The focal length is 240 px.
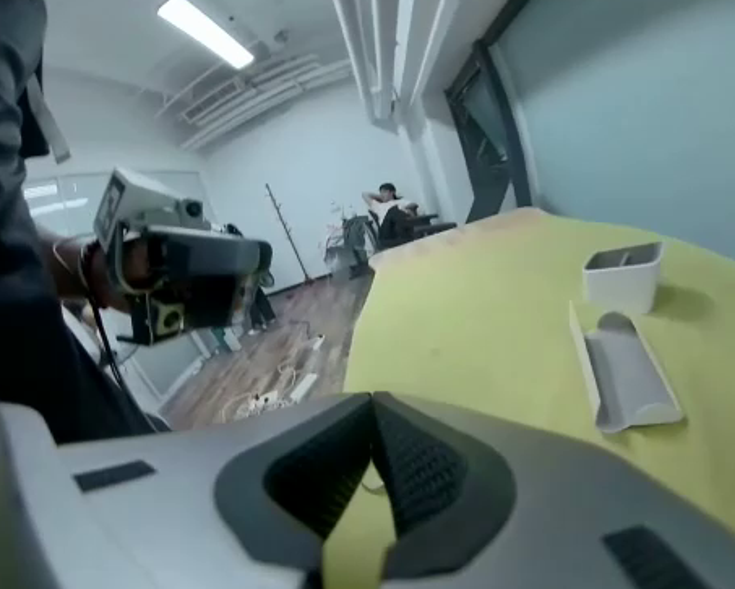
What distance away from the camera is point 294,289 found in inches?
151.38

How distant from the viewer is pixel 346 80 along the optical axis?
2.62m

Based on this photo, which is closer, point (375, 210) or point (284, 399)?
point (284, 399)

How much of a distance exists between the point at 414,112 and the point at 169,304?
313.2cm

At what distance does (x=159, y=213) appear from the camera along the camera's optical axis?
0.18m

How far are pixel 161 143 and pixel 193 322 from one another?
13.155 feet

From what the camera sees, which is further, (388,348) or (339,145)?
(339,145)

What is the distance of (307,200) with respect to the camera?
129.46 inches

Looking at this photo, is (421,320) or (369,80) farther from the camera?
(369,80)

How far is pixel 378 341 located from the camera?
19.12 inches

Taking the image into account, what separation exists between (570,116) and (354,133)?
2.79 m

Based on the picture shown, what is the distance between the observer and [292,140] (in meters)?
2.98

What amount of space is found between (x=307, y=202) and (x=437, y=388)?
344.7 cm

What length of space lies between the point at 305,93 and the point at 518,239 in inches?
140.93

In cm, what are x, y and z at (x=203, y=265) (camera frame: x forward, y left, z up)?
(15.6, 11.8, 1.9)

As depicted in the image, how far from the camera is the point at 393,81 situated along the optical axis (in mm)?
1935

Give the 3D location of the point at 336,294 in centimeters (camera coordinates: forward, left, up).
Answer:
(309.7, 39.3, -0.3)

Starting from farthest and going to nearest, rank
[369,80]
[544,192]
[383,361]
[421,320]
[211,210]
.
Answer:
[211,210], [369,80], [544,192], [421,320], [383,361]

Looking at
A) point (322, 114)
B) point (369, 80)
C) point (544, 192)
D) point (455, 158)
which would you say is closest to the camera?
point (544, 192)

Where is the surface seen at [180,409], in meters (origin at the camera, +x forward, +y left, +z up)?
(1.768, 1.633, -1.047)

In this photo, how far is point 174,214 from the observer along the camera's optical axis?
0.19m

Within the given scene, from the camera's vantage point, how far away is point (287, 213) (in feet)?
11.05

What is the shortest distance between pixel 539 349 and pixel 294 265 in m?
3.66
